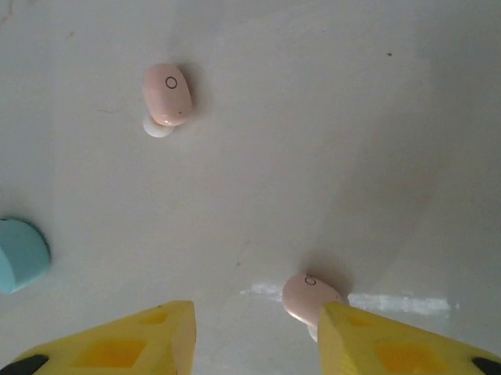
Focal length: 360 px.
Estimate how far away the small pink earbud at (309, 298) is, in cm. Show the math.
True size ≈ 1.6 cm
Edges: (296, 318), (322, 281)
Apparent size = sqrt((322 - 296)^2 + (318 - 281)^2) = 45 px
Depth = focal length * true size / apparent size = 360 * 1.6 / 45 = 12.8 cm
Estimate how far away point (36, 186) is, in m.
0.20
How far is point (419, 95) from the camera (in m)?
0.10
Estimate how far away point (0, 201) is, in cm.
22.3
